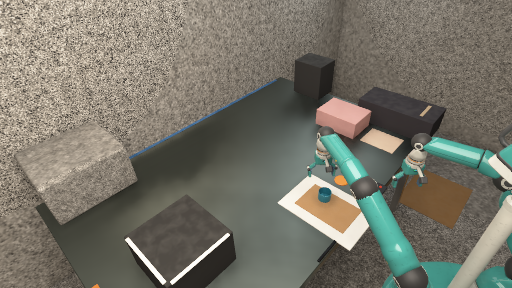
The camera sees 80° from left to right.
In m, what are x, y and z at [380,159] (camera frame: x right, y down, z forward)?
(0.763, 0.095, 1.868)

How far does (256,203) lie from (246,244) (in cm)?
25.5

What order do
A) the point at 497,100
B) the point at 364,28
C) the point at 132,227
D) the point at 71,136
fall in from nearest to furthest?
the point at 132,227, the point at 71,136, the point at 497,100, the point at 364,28

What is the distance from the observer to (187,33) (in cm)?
211.7

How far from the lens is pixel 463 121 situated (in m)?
3.146

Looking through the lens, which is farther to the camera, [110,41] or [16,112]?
[110,41]

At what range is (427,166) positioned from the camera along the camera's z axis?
2945mm

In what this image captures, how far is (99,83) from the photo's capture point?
5.957 ft

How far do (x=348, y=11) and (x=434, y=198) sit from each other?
2.189 metres

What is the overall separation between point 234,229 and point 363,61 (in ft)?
9.428

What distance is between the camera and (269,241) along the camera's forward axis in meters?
1.440

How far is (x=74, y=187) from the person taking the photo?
152.5 centimetres

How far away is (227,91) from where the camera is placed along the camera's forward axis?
103.61 inches

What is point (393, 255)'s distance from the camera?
101.2 cm

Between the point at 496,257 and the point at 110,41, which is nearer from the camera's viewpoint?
the point at 110,41

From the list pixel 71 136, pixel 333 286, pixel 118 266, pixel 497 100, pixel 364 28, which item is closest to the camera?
pixel 118 266

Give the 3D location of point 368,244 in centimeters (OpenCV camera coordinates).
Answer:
(84.8, 75.8, 229.7)

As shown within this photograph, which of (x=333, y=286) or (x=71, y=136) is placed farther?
(x=333, y=286)

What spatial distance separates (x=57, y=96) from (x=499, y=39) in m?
3.399

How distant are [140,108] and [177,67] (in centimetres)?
38.9

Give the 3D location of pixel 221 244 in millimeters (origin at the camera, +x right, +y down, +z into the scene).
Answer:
(-139, 405, 1228)

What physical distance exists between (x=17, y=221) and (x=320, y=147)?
1.801m

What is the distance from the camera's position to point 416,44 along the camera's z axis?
3.112 m
